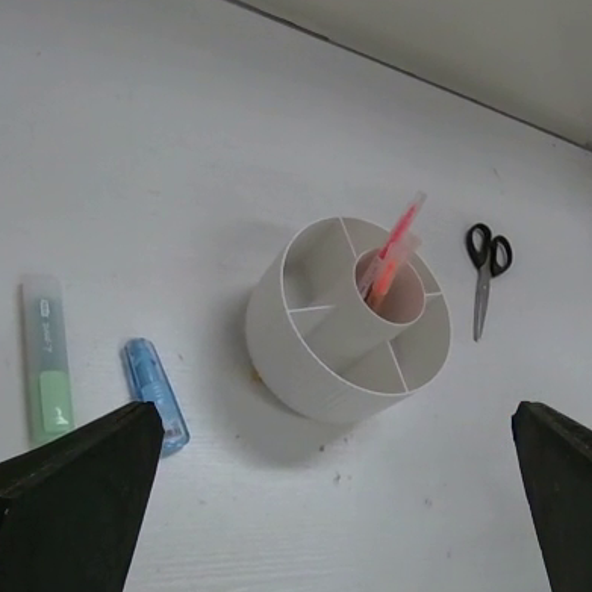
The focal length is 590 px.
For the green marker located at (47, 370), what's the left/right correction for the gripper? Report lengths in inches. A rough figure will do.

8 left

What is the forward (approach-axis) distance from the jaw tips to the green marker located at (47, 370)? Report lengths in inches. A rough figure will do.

6

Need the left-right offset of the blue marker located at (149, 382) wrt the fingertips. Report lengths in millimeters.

139 left

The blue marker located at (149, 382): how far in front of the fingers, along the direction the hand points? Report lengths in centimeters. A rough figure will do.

16

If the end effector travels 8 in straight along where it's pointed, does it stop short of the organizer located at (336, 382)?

No.

